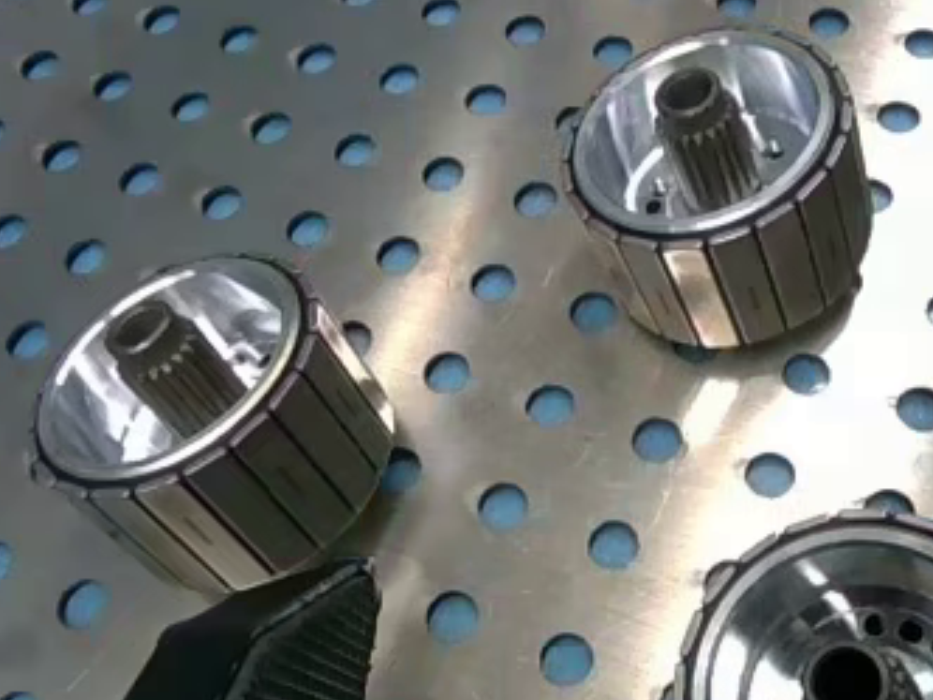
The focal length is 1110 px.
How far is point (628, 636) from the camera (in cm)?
13.0
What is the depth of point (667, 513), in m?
0.136
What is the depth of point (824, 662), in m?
0.101
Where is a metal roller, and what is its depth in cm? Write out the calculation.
Position in the image: (214, 420)
Edge pixels: (127, 542), (313, 298)
Span in the image = √((313 - 127)² + (542 - 298)²) = 307 px
Actual span ≈ 3.4 cm
Depth = focal length × actual span / span in the image = 1110 × 3.4 / 307 = 12.3 cm
